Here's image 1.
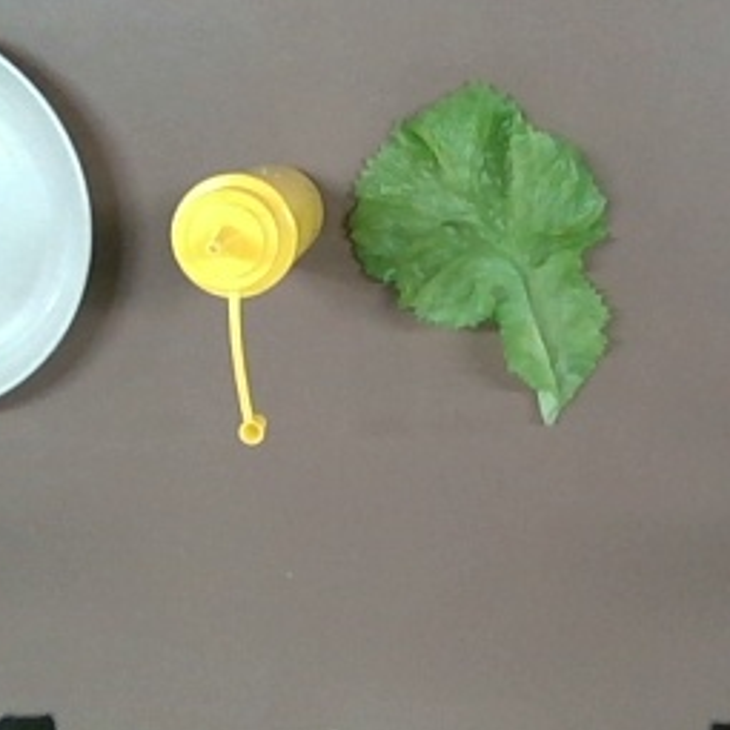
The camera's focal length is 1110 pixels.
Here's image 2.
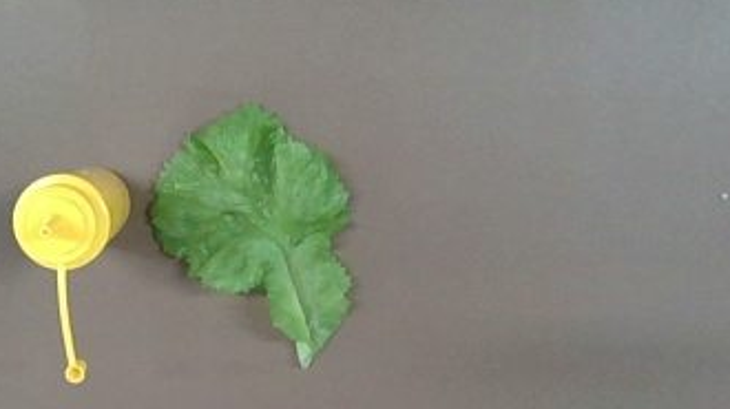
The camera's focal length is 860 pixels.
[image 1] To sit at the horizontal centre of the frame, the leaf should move left.
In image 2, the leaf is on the left.
